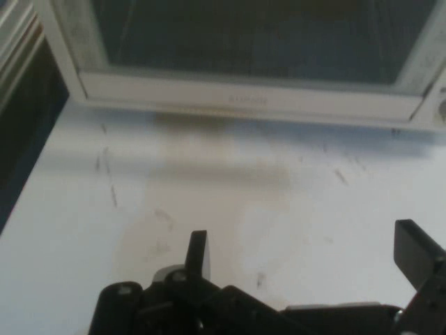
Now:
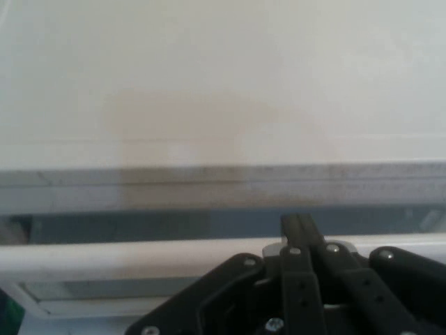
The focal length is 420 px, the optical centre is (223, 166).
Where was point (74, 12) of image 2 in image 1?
out of view
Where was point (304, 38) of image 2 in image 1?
out of view
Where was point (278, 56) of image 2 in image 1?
out of view
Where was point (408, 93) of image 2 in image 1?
out of view
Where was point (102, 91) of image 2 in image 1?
out of view
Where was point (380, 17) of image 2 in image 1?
out of view
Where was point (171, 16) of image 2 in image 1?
out of view
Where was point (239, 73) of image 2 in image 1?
out of view
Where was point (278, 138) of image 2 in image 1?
out of view
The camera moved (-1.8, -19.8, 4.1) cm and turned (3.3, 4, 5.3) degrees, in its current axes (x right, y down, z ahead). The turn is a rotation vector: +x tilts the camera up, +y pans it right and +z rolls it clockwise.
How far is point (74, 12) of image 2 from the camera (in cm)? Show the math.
Same point in image 1: out of view, so can't triangulate
Depth ≈ 33.2 cm
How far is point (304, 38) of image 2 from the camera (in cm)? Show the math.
Same point in image 1: out of view, so can't triangulate
Depth ≈ 32.5 cm
